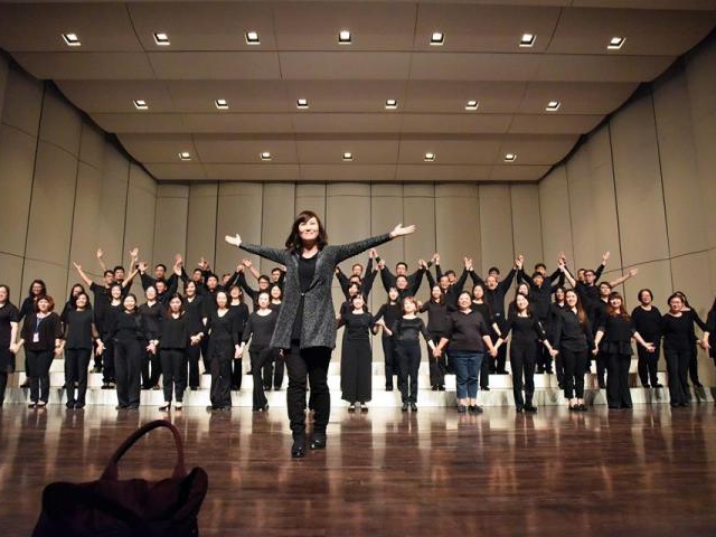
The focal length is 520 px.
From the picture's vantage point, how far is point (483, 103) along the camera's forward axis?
960 cm

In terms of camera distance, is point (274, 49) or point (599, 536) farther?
point (274, 49)

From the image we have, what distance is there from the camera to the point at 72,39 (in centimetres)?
766

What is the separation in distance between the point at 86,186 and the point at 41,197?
1.33 m

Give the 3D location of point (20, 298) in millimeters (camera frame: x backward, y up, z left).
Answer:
(-8629, -488, 5557)

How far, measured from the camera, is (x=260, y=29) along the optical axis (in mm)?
7456

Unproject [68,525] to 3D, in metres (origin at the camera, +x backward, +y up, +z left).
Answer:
(-1.16, -0.57, 0.64)

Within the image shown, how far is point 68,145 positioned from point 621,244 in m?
10.6

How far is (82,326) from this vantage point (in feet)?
21.3

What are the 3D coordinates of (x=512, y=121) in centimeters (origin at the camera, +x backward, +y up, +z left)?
(-1030, 290, -305)

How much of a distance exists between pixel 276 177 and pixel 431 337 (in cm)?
746

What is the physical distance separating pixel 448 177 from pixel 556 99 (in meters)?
3.99

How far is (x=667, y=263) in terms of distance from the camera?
29.1ft

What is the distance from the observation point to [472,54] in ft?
26.4

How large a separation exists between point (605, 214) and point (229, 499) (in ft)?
33.6

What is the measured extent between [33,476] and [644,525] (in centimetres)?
258

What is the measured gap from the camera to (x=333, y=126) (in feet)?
34.5

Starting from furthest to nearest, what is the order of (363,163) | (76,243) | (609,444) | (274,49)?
(363,163) → (76,243) → (274,49) → (609,444)

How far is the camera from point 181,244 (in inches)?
517

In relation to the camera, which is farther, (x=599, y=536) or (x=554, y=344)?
(x=554, y=344)

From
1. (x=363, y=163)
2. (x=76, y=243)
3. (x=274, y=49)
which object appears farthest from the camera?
(x=363, y=163)

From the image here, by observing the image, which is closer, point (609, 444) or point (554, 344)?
point (609, 444)

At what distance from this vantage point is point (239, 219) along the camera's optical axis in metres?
13.2
